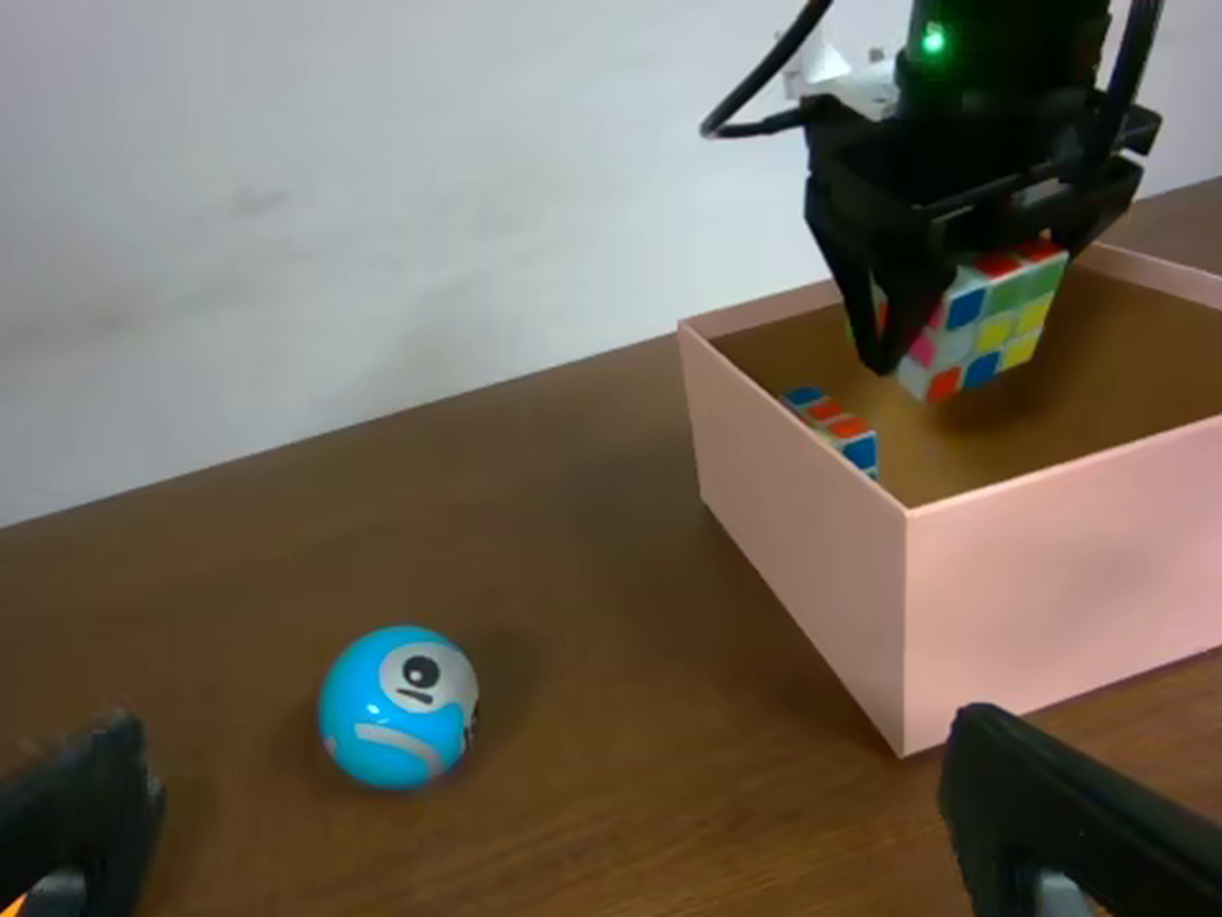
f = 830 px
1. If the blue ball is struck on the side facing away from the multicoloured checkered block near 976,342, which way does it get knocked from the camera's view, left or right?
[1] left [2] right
2
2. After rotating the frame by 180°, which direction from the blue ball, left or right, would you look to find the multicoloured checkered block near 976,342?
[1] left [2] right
1
